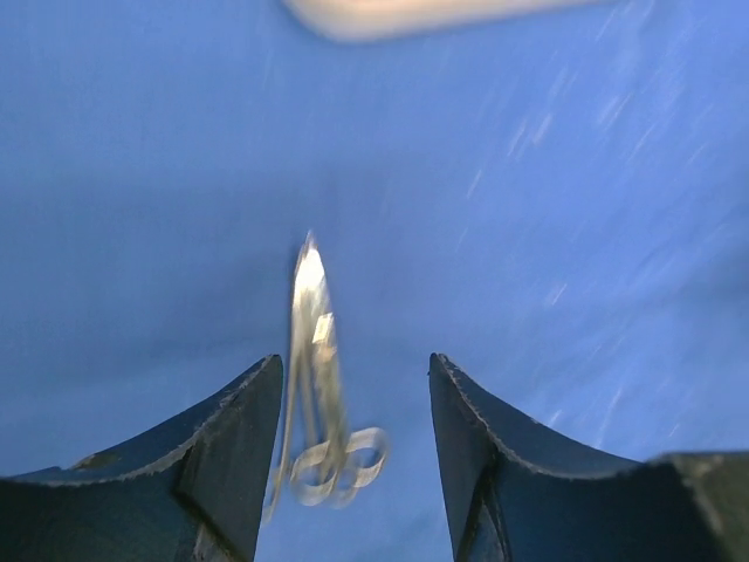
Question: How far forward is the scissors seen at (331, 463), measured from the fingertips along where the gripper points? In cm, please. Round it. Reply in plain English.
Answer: 1 centimeter ahead.

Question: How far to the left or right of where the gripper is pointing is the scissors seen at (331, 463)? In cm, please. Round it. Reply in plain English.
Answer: Probably 2 centimeters to the left.

